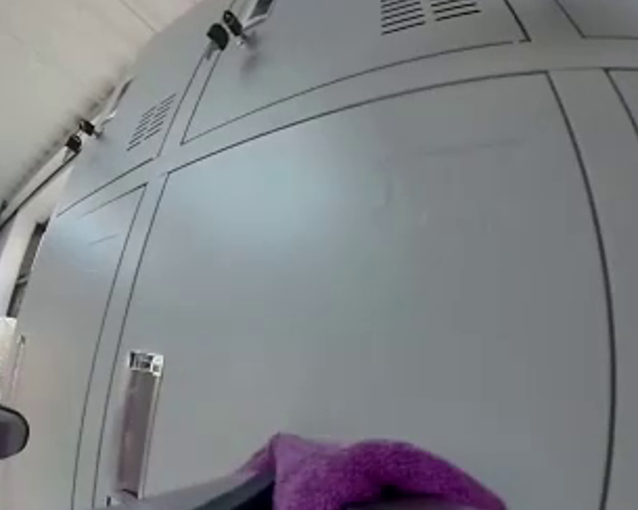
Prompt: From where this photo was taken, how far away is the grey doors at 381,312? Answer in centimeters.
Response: 11.8 cm

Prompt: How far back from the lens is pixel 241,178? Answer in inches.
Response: 7.6 in

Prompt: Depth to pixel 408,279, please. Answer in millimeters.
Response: 119 mm

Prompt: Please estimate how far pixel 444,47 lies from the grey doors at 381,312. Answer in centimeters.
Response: 16.2 cm

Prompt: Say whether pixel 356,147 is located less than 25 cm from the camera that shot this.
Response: yes

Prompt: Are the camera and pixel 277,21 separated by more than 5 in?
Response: yes

